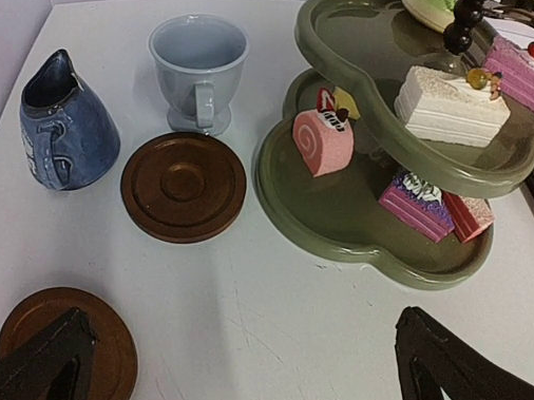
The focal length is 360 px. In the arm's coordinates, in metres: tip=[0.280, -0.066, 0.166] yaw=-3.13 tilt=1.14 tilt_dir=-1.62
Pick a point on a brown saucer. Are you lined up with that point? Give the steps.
Brown saucer: pixel (184, 181)
Spot straight below the gripper: (218, 371)
Error right in the picture ≈ -0.036 m
Error up in the picture ≈ 0.156 m
Picture right, in the arm's axes = (cos(yaw), sin(yaw)) = (cos(-3.13), sin(-3.13)) = (-1.000, -0.012)
Picture up, in the arm's axes = (-sin(yaw), cos(yaw)) = (0.012, -1.000)
Move = error right × picture right + error up × picture up = -0.036 × (-1.000, -0.012) + 0.156 × (0.012, -1.000) = (0.038, -0.156) m
New position = tip + move = (0.280, -0.066) + (0.038, -0.156) = (0.318, -0.222) m
Distance to move = √(0.038² + (-0.156)²) = 0.161 m
Lined up (within 0.02 m)? 0.161 ≥ 0.02, so no
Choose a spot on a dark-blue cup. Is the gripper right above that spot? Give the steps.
Dark-blue cup: pixel (71, 137)
Spot straight below the gripper: (218, 371)
Error right in the picture ≈ -0.128 m
Error up in the picture ≈ 0.155 m
Picture right, in the arm's axes = (cos(yaw), sin(yaw)) = (cos(-3.13), sin(-3.13)) = (-1.000, -0.012)
Picture up, in the arm's axes = (-sin(yaw), cos(yaw)) = (0.012, -1.000)
Move = error right × picture right + error up × picture up = -0.128 × (-1.000, -0.012) + 0.155 × (0.012, -1.000) = (0.130, -0.153) m
New position = tip + move = (0.280, -0.066) + (0.130, -0.153) = (0.410, -0.219) m
Distance to move = √(0.130² + (-0.153)²) = 0.201 m
Lined up (within 0.02 m)? 0.201 ≥ 0.02, so no
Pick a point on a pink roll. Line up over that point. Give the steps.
Pink roll: pixel (324, 138)
Spot straight below the gripper: (218, 371)
Error right in the picture ≈ 0.082 m
Error up in the picture ≈ 0.184 m
Picture right, in the arm's axes = (cos(yaw), sin(yaw)) = (cos(-3.13), sin(-3.13)) = (-1.000, -0.012)
Picture up, in the arm's axes = (-sin(yaw), cos(yaw)) = (0.012, -1.000)
Move = error right × picture right + error up × picture up = 0.082 × (-1.000, -0.012) + 0.184 × (0.012, -1.000) = (-0.080, -0.185) m
New position = tip + move = (0.280, -0.066) + (-0.080, -0.185) = (0.200, -0.251) m
Distance to move = √((-0.080)² + (-0.185)²) = 0.202 m
Lined up before the move (within 0.02 m)? 0.202 ≥ 0.02, so no
